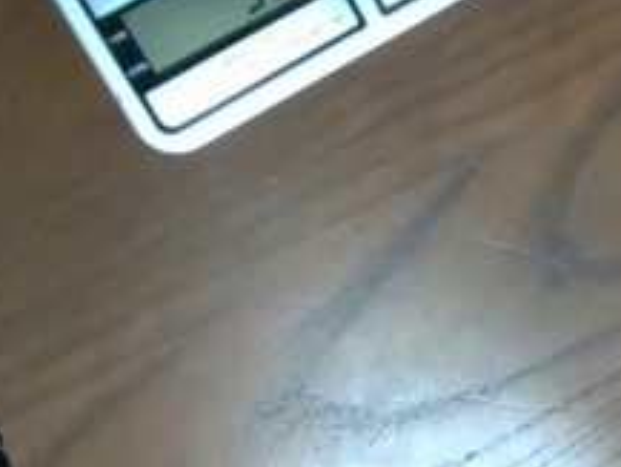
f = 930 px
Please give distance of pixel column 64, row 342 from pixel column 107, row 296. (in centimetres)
1.8 cm.
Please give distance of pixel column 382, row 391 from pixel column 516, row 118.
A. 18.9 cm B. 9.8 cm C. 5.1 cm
B
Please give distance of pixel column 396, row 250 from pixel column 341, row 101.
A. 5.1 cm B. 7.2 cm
A
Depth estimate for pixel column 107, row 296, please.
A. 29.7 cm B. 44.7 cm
A
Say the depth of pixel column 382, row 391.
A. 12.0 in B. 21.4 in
A
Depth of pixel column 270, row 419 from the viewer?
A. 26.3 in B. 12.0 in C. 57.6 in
B
